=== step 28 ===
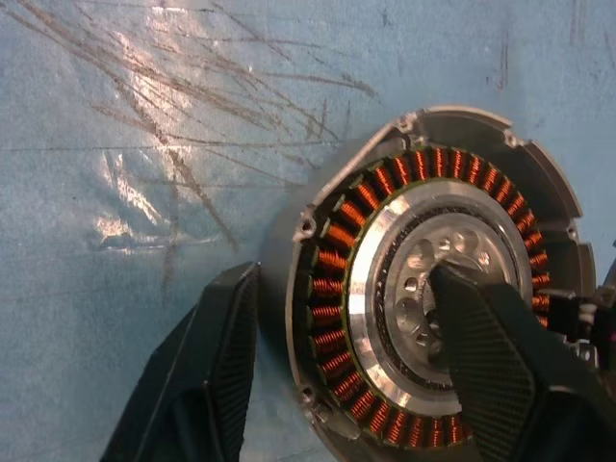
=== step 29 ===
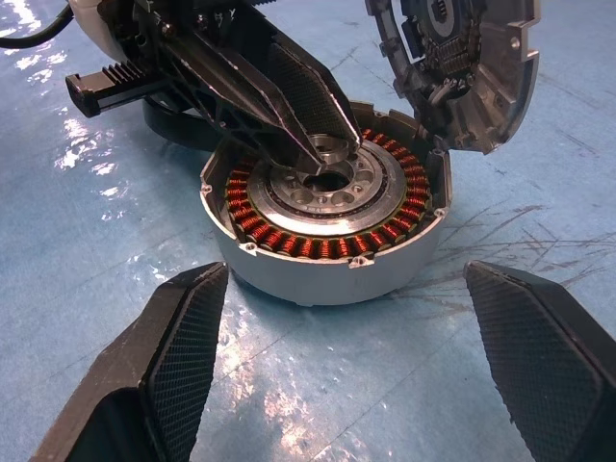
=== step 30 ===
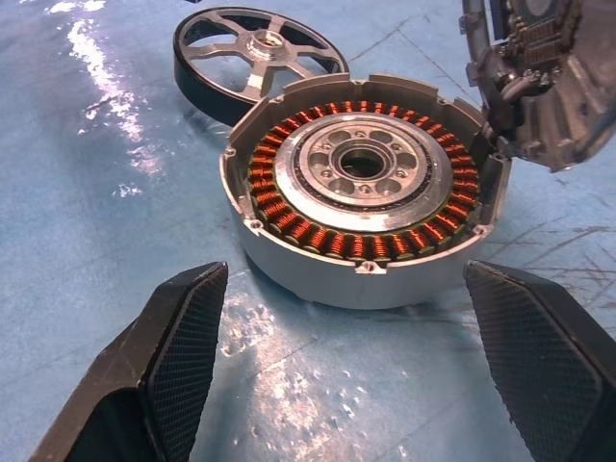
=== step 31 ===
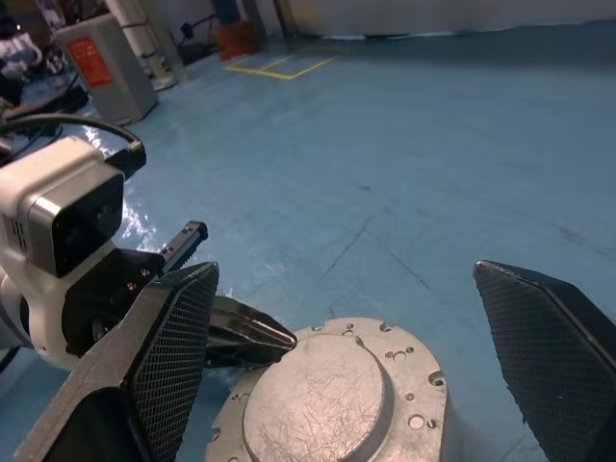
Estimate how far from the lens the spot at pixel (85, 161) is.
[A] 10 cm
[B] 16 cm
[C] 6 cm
B
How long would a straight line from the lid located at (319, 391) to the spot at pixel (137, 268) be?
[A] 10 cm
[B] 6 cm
A
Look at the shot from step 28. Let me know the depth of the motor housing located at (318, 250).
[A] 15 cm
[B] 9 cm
B
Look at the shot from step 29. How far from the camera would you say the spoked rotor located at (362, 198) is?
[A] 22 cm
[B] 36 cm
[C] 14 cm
C
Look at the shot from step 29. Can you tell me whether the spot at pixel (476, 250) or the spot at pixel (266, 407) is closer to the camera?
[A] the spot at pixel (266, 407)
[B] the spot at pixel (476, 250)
A
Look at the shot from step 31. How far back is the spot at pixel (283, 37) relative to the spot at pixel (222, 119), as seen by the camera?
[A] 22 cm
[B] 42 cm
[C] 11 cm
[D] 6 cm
B
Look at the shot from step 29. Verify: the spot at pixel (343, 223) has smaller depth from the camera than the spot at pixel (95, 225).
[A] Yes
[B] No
A
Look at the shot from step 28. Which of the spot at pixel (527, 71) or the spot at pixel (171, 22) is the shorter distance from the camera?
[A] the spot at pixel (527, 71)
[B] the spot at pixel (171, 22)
B
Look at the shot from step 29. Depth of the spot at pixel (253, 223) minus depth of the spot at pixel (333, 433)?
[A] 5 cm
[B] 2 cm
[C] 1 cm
B
